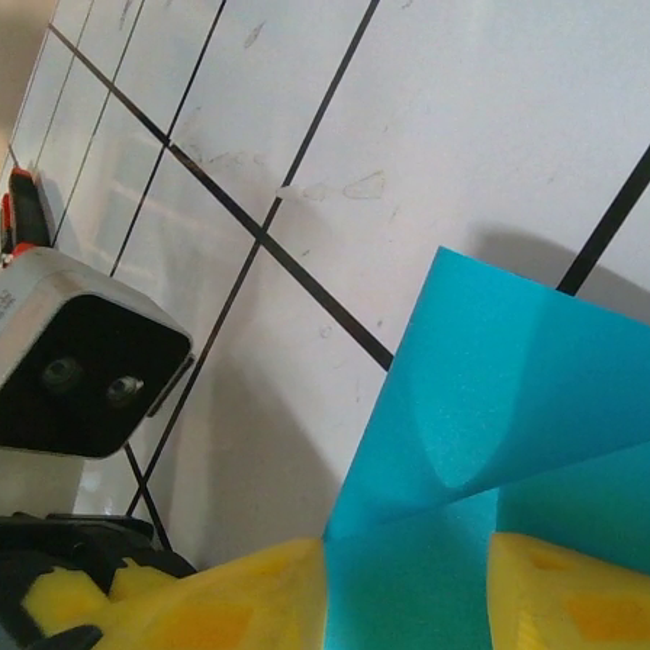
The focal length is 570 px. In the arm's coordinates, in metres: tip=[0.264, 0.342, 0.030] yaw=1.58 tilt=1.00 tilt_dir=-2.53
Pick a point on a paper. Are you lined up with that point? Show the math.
Paper: at (582, 421)
Going straight down, the gripper lands at: (442, 563)
Gap right in the picture ≈ 0.028 m
Gap up in the picture ≈ 0.021 m
Picture right, in the arm's axes = (cos(yaw), sin(yaw)) = (cos(1.58), sin(1.58)) = (-0.009, 1.000)
Picture up, in the arm's axes = (-sin(yaw), cos(yaw)) = (-1.000, -0.009)
Move = gap right × picture right + gap up × picture up = 0.028 × (-0.009, 1.000) + 0.021 × (-1.000, -0.009) = (-0.021, 0.028) m
Goal = tip + move = (0.264, 0.342) + (-0.021, 0.028) = (0.243, 0.370) m
Distance to move = √((-0.021)² + 0.028²) = 0.035 m
Lined up (within 0.02 m)? 0.035 ≥ 0.02, so no
